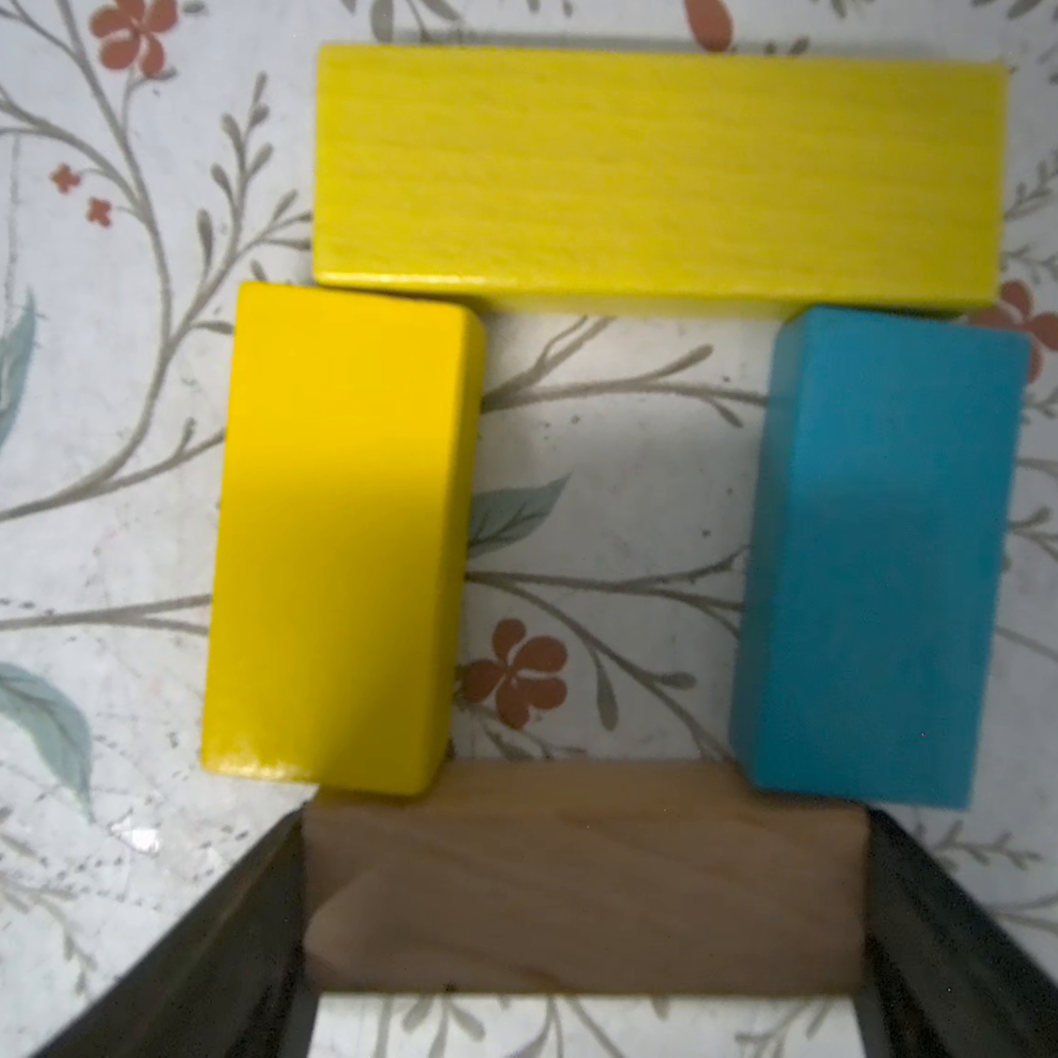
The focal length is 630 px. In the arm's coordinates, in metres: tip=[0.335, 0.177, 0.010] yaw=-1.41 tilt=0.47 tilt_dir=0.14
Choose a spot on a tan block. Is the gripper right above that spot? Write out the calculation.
Tan block: at (584, 882)
Spot straight below the gripper: (596, 845)
Error right in the image ≈ -0.003 m
Error up in the image ≈ 0.002 m
Image right, in the arm's axes = (cos(yaw), sin(yaw)) = (cos(-1.41), sin(-1.41)) = (0.160, -0.987)
Image up, in the arm's axes = (-sin(yaw), cos(yaw)) = (0.987, 0.160)
Move = error right × image right + error up × image up = -0.003 × (0.160, -0.987) + 0.002 × (0.987, 0.160) = (0.001, 0.003) m
Target = tip + move = (0.335, 0.177) + (0.001, 0.003) = (0.336, 0.180) m
Length of the move = √(0.001² + 0.003²) = 0.003 m
Lined up (within 0.02 m)? 0.003 < 0.02, so yes
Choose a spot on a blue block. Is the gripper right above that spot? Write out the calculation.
Blue block: at (879, 560)
Spot straight below the gripper: (596, 845)
Error right in the image ≈ 0.036 m
Error up in the image ≈ 0.043 m
Image right, in the arm's axes = (cos(yaw), sin(yaw)) = (cos(-1.41), sin(-1.41)) = (0.160, -0.987)
Image up, in the arm's axes = (-sin(yaw), cos(yaw)) = (0.987, 0.160)
Move = error right × image right + error up × image up = 0.036 × (0.160, -0.987) + 0.043 × (0.987, 0.160) = (0.048, -0.029) m
Target = tip + move = (0.335, 0.177) + (0.048, -0.029) = (0.383, 0.148) m
Length of the move = √(0.048² + (-0.029)²) = 0.056 m
Lined up (within 0.02 m)? 0.056 ≥ 0.02, so no
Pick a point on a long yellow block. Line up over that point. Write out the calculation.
Long yellow block: at (654, 167)
Spot straight below the gripper: (596, 845)
Error right in the image ≈ 0.006 m
Error up in the image ≈ 0.089 m
Image right, in the arm's axes = (cos(yaw), sin(yaw)) = (cos(-1.41), sin(-1.41)) = (0.160, -0.987)
Image up, in the arm's axes = (-sin(yaw), cos(yaw)) = (0.987, 0.160)
Move = error right × image right + error up × image up = 0.006 × (0.160, -0.987) + 0.089 × (0.987, 0.160) = (0.089, 0.008) m
Target = tip + move = (0.335, 0.177) + (0.089, 0.008) = (0.424, 0.185) m
Length of the move = √(0.089² + 0.008²) = 0.089 m
Lined up before moving (within 0.02 m)? 0.089 ≥ 0.02, so no
